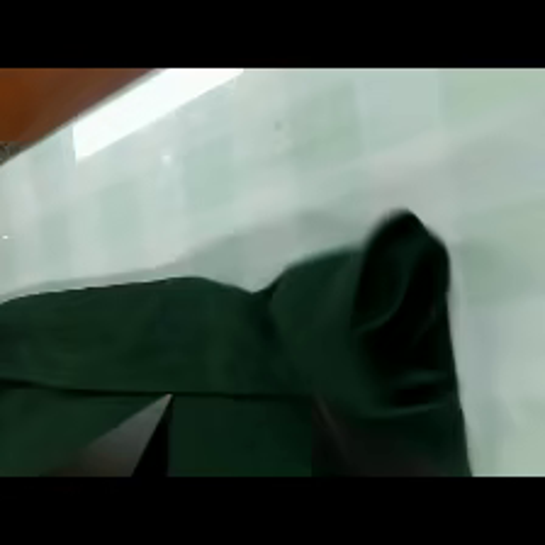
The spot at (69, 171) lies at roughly 42.2 cm from the camera.
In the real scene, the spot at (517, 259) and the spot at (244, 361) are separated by 14.2 cm, point to point.
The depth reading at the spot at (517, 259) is 22.7 cm.
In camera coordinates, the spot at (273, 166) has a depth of 30.3 cm.
